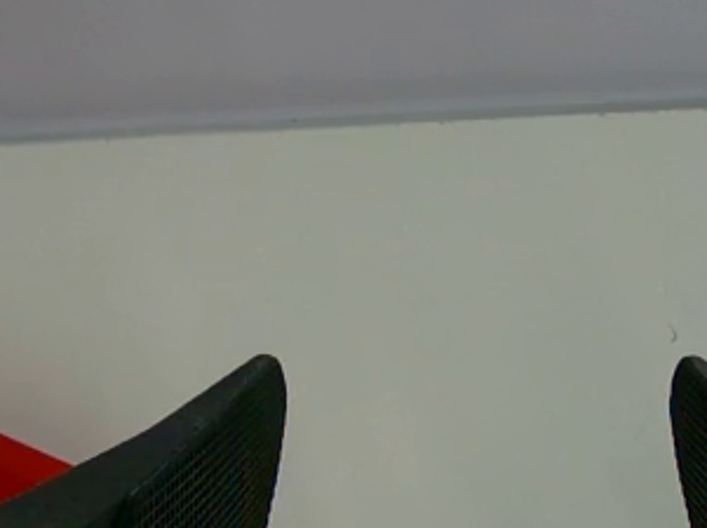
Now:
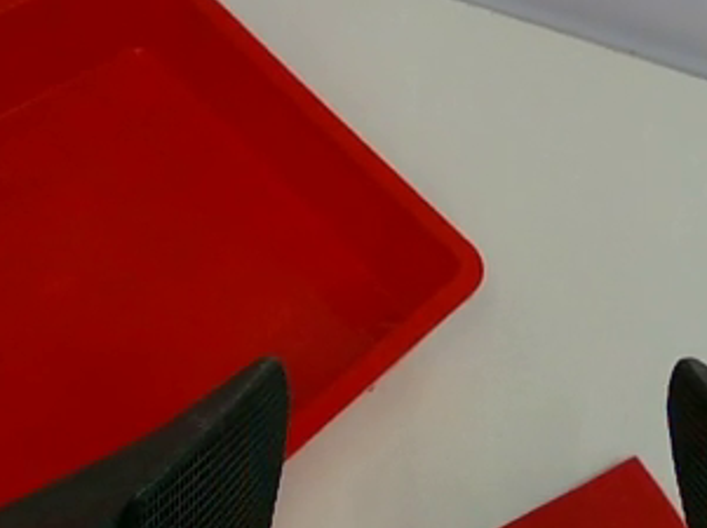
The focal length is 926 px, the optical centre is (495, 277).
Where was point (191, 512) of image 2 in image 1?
on the gripper
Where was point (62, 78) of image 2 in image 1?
out of view
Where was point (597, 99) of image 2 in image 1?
[258, 194]
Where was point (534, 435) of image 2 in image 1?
out of view
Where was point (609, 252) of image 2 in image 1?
[315, 373]
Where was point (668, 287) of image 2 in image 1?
[396, 386]
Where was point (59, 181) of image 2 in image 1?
out of view
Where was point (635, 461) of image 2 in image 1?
out of view
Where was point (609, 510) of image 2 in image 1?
out of view
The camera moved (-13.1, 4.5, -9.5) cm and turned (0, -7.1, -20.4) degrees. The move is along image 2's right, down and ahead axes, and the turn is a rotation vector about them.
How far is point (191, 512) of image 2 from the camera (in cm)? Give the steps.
Match in image 1: it moves with the camera, so can't triangulate
Estimated depth: about 10.1 cm
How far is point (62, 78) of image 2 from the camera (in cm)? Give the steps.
Match in image 1: out of view, so can't triangulate
Estimated depth: about 55.7 cm
